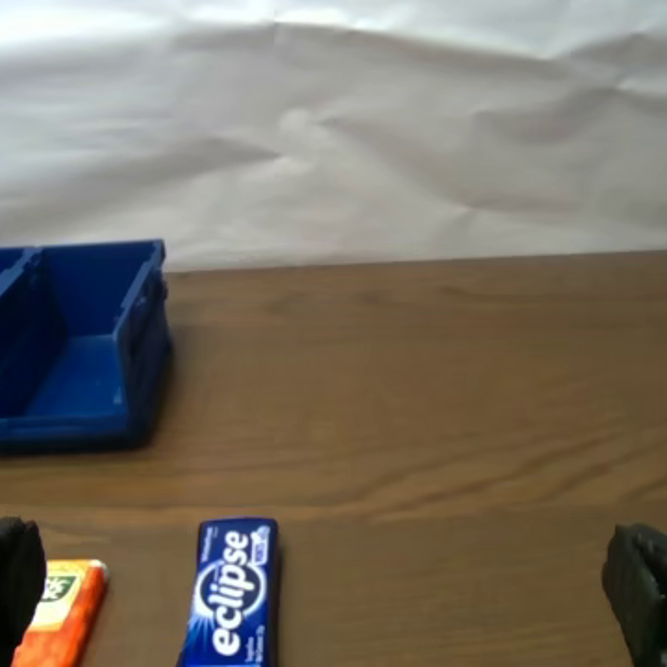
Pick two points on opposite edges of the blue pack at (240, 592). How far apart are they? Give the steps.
Physical size ≈ 3.6 cm
Endpoints: (193, 589), (276, 596)
Size in pixels = √((276 − 193)² + (596 − 589)²) = 83 px
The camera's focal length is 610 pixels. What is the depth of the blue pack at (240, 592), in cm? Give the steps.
Distance = focal length × physical size ÷ size in pixels = 610 × 3.6 ÷ 83 = 26.5 cm
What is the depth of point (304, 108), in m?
0.547
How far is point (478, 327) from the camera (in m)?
0.513
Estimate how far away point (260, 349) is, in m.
0.488
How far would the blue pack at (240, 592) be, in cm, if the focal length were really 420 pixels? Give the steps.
Distance = focal length × physical size ÷ size in pixels = 420 × 3.6 ÷ 83 = 18.2 cm
